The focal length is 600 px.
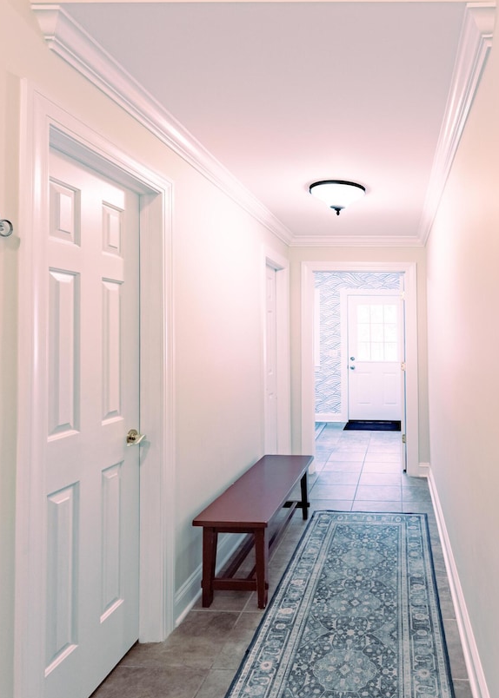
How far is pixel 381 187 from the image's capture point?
385 centimetres

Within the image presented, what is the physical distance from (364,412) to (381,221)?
5.25 metres

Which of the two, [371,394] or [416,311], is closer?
[416,311]

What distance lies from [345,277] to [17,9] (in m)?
8.42

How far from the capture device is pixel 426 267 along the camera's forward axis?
567 centimetres

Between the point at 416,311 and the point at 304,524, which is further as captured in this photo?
the point at 416,311

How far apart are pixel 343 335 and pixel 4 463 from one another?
28.0 feet

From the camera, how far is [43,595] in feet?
5.72

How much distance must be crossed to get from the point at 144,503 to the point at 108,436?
431mm

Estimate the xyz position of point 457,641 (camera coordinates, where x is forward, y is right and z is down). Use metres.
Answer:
(2.52, 0.88, 1.23)

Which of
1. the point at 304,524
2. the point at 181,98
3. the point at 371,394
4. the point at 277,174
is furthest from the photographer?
the point at 371,394

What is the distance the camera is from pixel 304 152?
315cm

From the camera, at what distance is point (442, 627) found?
2648 mm

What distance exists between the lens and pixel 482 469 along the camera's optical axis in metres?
2.08

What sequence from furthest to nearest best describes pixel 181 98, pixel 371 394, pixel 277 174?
1. pixel 371 394
2. pixel 277 174
3. pixel 181 98

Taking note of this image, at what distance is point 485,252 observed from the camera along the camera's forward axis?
1.98 m

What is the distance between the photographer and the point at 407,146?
305 cm

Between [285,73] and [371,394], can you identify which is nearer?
[285,73]

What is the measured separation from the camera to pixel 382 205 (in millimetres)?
4370

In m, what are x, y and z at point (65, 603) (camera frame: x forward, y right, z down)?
(1.98, -0.61, 0.85)

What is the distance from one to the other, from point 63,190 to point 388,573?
8.50 feet

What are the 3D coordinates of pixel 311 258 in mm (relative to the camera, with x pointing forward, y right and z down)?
(5784, 593, -865)

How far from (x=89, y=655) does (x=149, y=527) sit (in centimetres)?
56
